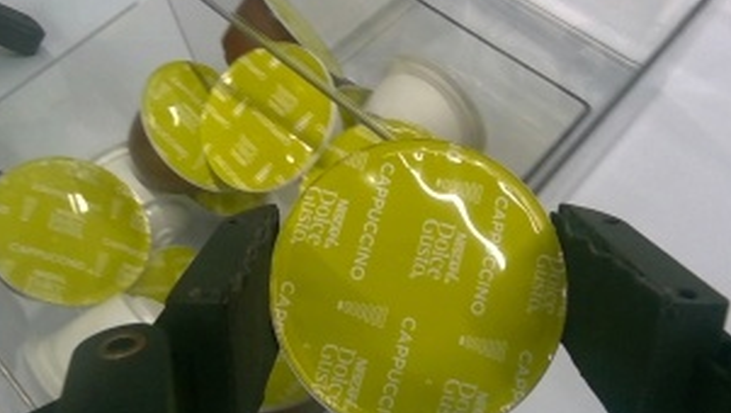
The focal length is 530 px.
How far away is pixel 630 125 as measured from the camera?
0.281 metres

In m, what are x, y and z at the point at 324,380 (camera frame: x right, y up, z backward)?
(-0.006, -0.027, -0.082)

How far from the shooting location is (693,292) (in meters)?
0.068

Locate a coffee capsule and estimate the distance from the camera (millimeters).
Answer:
[416, 287], 85 millimeters

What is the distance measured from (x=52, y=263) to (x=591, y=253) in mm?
159

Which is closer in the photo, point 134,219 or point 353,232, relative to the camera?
point 353,232

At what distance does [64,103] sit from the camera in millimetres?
183

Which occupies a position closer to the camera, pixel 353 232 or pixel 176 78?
pixel 353 232

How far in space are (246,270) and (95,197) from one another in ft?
0.433

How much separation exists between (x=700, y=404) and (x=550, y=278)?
0.090ft

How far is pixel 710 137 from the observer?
27.7cm

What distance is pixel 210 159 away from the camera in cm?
18.8

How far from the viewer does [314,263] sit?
87mm

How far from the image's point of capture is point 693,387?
2.70 inches

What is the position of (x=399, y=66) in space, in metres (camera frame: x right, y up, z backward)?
(0.013, 0.053, -0.201)

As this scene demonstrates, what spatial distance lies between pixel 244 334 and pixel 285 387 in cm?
5.7

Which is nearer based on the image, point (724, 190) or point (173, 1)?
point (173, 1)

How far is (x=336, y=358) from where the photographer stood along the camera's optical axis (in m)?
0.083
